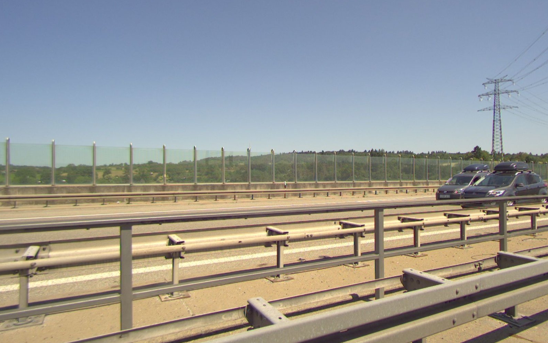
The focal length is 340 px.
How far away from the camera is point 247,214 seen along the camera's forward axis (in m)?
13.3

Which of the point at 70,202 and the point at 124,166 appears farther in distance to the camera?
the point at 124,166

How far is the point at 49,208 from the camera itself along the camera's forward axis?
58.7 ft

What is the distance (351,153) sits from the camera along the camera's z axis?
29909mm

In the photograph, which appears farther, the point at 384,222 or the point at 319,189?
the point at 319,189

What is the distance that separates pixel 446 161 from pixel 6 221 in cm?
3747

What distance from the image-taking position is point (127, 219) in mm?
12324

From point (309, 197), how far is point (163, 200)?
1003cm

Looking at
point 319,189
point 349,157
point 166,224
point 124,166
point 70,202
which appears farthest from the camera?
point 349,157

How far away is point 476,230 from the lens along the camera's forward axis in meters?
7.98

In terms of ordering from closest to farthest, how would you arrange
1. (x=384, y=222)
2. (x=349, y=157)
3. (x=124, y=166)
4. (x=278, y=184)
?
(x=384, y=222) < (x=124, y=166) < (x=278, y=184) < (x=349, y=157)

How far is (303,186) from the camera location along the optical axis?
89.7ft

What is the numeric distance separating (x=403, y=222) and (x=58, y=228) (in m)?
9.74

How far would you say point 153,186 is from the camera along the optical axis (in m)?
22.1

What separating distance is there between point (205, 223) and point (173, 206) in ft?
25.4

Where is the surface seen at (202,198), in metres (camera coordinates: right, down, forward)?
(-4.77, 1.71, 22.90)

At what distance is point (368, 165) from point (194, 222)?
22834mm

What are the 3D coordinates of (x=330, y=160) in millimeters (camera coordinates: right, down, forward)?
(4963, -930, 29088)

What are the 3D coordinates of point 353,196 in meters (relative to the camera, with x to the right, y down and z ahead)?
(6.03, 1.82, 25.36)

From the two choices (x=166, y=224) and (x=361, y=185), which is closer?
(x=166, y=224)

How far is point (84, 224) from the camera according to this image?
1112 centimetres

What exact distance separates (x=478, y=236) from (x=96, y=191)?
62.3 feet

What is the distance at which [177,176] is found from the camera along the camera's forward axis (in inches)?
912
